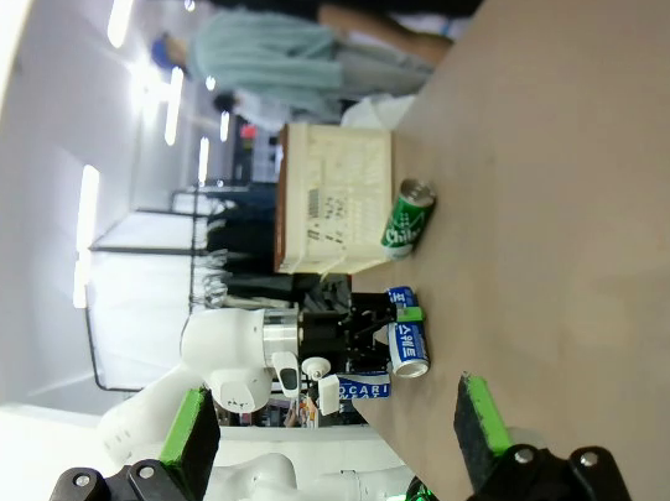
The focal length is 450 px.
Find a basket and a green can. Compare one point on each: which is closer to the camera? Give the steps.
Basket: pixel (335, 208), depth ≈ 81.1 cm
Green can: pixel (414, 205), depth ≈ 61.0 cm
Depths: 61.0 < 81.1
Closer: green can
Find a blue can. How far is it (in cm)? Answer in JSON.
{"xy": [364, 385], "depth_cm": 79.5}
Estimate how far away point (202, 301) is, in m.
2.23
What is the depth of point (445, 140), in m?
0.59
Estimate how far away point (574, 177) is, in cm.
31.4
